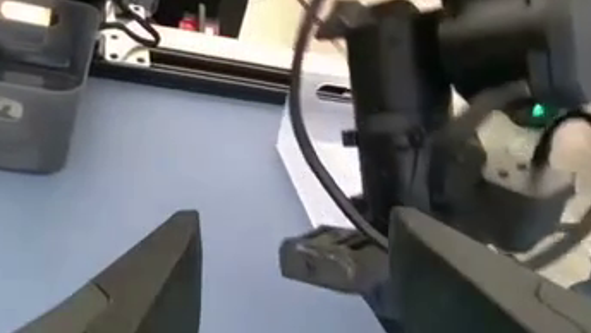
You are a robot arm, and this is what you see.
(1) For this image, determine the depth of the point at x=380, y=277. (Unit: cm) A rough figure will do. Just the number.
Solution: 28
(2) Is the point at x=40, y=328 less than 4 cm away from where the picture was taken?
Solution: no
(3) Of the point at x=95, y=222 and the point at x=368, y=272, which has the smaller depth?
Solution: point at x=368, y=272
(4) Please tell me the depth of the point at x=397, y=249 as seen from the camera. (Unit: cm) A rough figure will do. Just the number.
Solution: 10
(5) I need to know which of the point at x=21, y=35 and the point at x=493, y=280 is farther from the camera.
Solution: point at x=21, y=35
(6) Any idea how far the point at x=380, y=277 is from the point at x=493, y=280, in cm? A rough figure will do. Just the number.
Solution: 21
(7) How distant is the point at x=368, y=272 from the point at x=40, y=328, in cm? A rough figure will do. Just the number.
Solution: 23
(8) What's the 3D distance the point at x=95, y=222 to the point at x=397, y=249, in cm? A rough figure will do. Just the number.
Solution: 35
